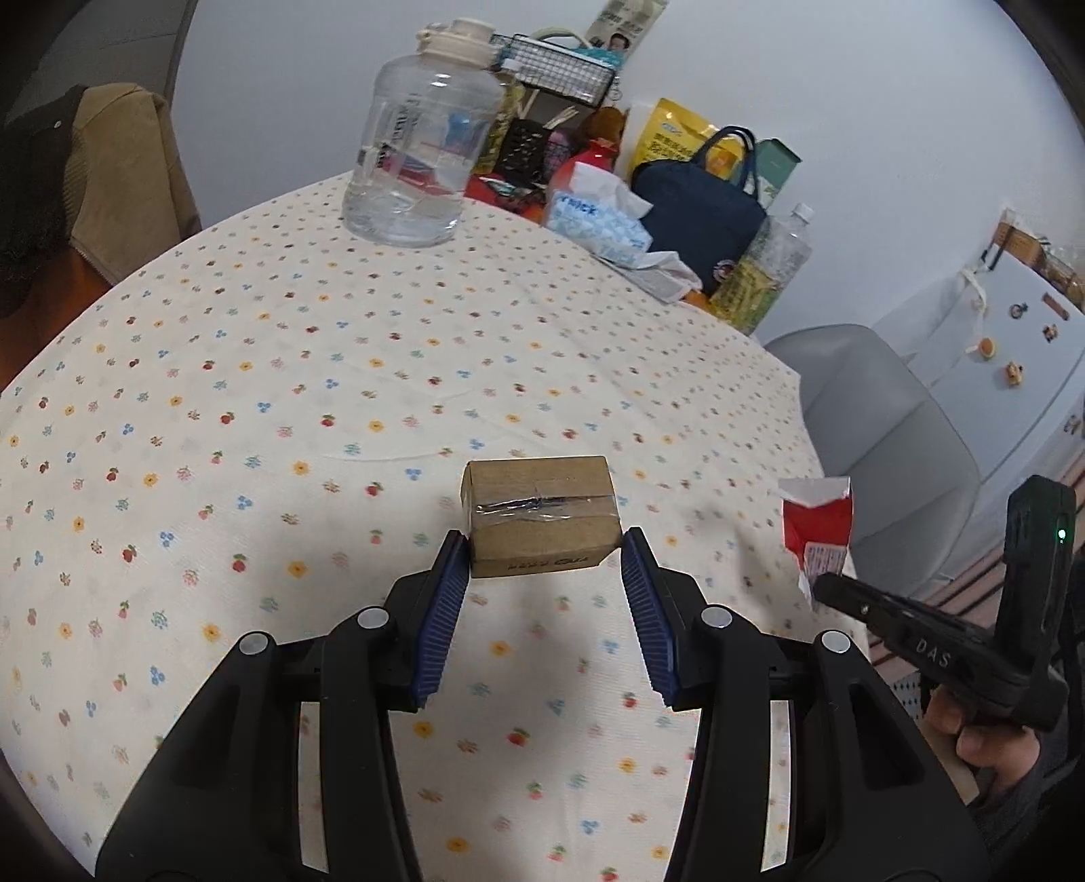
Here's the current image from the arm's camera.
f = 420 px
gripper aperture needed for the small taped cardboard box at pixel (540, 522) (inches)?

2 in

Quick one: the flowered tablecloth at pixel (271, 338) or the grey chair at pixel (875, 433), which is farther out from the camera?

That would be the grey chair.

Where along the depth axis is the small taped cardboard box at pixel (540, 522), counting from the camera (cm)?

It's roughly 12 cm from the lens.

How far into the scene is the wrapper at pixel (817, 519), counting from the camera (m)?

Approximately 0.20 m.

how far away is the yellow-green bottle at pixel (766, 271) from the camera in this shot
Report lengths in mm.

About 509 mm.

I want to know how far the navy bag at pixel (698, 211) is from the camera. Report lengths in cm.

It's roughly 54 cm from the lens.

